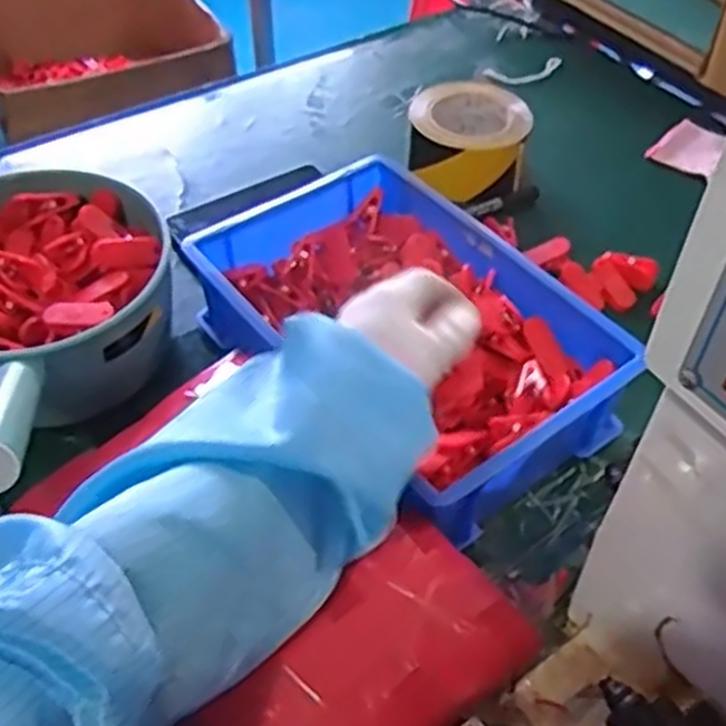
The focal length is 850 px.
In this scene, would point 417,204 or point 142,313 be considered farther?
point 417,204

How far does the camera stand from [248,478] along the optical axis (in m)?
0.420

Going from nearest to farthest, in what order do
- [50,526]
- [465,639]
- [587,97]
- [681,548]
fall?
[50,526] → [681,548] → [465,639] → [587,97]

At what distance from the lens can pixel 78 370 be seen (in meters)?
0.576

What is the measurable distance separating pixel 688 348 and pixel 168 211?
610 mm

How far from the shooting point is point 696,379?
312mm

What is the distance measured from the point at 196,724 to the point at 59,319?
1.002 ft

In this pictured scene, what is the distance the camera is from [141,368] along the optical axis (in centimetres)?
63.2

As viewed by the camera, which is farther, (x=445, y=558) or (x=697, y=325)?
(x=445, y=558)

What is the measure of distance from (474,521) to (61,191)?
1.377 ft

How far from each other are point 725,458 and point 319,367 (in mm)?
202

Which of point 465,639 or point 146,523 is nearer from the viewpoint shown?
point 146,523

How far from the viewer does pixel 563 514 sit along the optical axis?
0.588m

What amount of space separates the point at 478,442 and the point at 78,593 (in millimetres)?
321

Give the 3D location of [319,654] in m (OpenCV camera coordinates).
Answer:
(-0.023, 0.154, 0.447)

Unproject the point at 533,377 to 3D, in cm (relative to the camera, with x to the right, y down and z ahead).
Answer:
(11.9, 1.0, 58.9)

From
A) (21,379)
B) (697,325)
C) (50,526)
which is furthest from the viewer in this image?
(21,379)

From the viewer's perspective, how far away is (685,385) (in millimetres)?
317

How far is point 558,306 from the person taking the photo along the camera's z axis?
0.643 metres

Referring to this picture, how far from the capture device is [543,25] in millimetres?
1116

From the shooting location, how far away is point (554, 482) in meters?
0.605

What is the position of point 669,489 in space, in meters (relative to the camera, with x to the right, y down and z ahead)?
(0.145, 0.060, 0.400)

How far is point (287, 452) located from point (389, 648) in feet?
0.414
